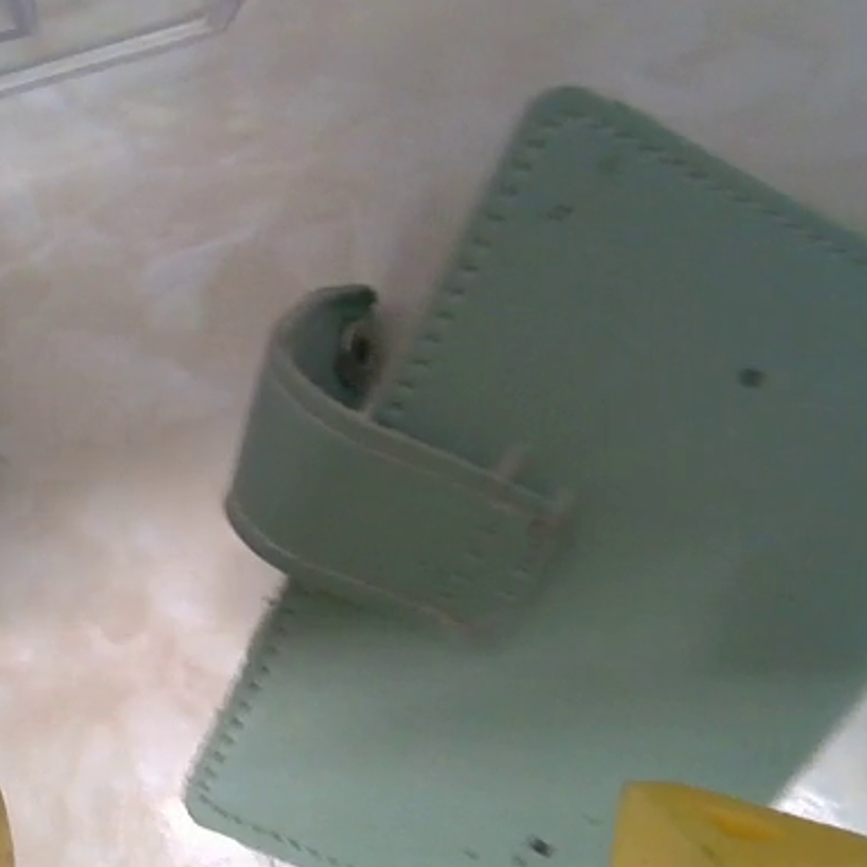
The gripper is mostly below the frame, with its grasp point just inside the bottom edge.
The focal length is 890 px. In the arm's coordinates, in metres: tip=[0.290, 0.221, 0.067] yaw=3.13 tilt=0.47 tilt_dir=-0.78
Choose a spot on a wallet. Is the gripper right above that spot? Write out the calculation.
Wallet: at (605, 535)
Spot straight below the gripper: (379, 731)
Offset right in the image ≈ 0.028 m
Offset up in the image ≈ 0.028 m
Image right, in the arm's axes = (cos(yaw), sin(yaw)) = (cos(3.13), sin(3.13)) = (-1.000, 0.012)
Image up, in the arm's axes = (-sin(yaw), cos(yaw)) = (-0.012, -1.000)
Move = offset right × image right + offset up × image up = 0.028 × (-1.000, 0.012) + 0.028 × (-0.012, -1.000) = (-0.028, -0.028) m
New position = tip + move = (0.290, 0.221) + (-0.028, -0.028) = (0.262, 0.193) m
Length of the move = √((-0.028)² + (-0.028)²) = 0.040 m
Lined up (within 0.02 m)? 0.040 ≥ 0.02, so no
